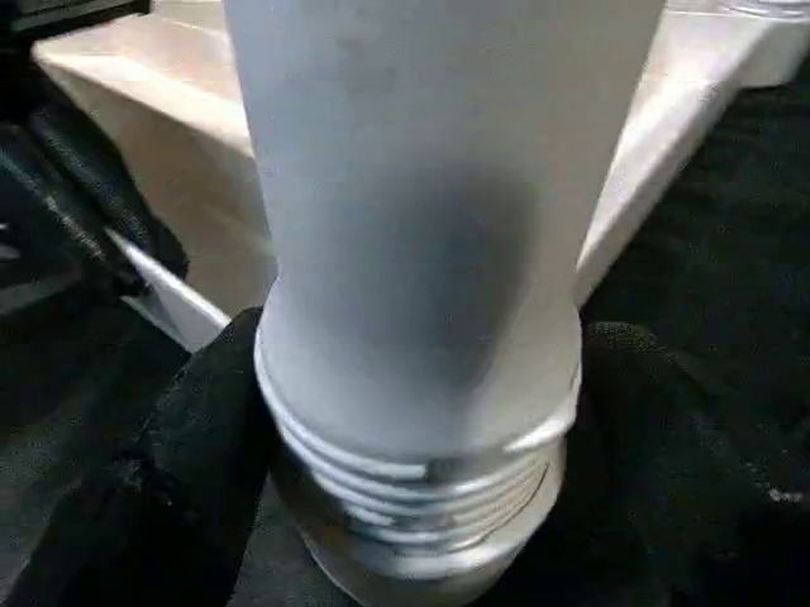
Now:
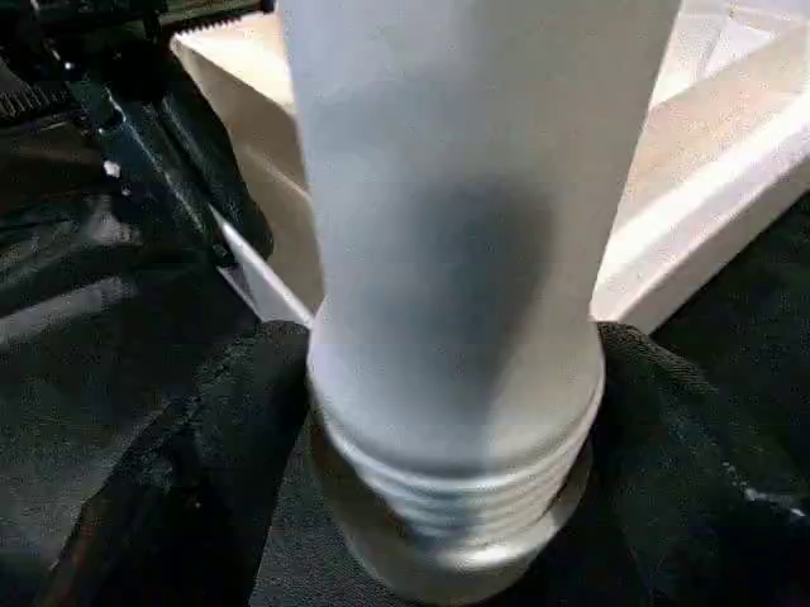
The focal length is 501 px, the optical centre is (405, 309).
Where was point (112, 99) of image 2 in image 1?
out of view
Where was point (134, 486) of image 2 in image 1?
on the gripper
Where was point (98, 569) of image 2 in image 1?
on the gripper
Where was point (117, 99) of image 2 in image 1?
out of view
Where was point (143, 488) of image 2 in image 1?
on the gripper
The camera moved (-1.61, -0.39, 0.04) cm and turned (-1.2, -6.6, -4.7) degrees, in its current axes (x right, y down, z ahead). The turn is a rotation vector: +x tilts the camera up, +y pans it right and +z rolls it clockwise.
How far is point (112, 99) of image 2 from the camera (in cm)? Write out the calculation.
Match in image 1: out of view, so can't triangulate
Depth ≈ 17.5 cm
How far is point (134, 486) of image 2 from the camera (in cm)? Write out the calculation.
Match in image 1: it moves with the camera, so can't triangulate
Depth ≈ 5.6 cm
